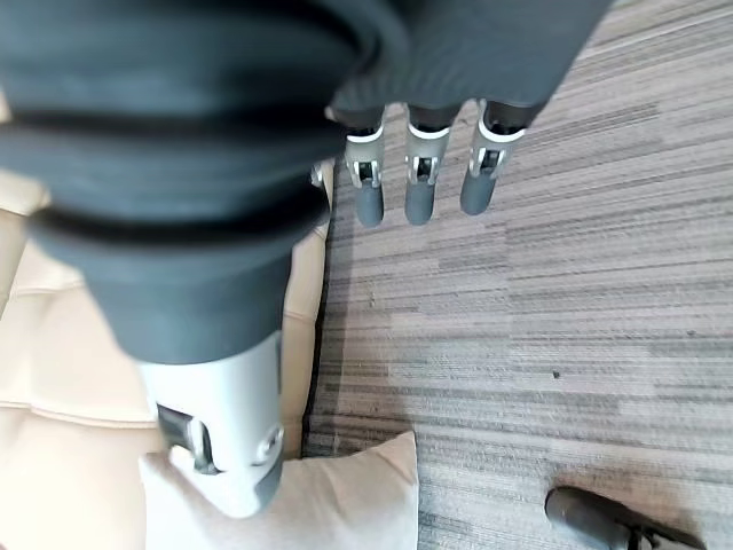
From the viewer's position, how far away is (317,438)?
2.445 feet

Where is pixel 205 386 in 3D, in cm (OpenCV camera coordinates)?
(-3.3, 2.1, 8.1)

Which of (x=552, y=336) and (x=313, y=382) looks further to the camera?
(x=313, y=382)

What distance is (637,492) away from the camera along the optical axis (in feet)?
1.647

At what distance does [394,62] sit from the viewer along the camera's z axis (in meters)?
0.064

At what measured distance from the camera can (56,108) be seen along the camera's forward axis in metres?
0.046

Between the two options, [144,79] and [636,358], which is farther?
[636,358]

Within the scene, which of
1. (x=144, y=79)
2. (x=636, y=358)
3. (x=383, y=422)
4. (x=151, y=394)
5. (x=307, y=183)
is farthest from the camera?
(x=383, y=422)

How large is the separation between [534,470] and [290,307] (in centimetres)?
50.5

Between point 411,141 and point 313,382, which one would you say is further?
point 313,382

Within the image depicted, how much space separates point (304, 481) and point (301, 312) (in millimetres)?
334

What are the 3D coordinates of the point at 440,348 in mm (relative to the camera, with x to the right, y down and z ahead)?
(169, 105, 678)

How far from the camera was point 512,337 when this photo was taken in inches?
24.61

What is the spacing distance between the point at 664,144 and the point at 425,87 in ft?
2.440

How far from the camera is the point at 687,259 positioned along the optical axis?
1.770 feet

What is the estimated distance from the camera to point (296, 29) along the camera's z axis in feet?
0.153

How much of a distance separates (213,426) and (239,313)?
4.2 centimetres

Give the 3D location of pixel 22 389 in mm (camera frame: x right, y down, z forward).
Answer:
(-473, 139, 518)

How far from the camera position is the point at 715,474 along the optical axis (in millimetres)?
467

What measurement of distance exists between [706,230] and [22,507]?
3.329 ft

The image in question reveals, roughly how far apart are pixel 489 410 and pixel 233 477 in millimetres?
582

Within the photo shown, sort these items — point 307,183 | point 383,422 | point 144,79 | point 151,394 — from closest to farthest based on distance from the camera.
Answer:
point 144,79 < point 307,183 < point 151,394 < point 383,422

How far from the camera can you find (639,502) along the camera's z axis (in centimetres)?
49.8
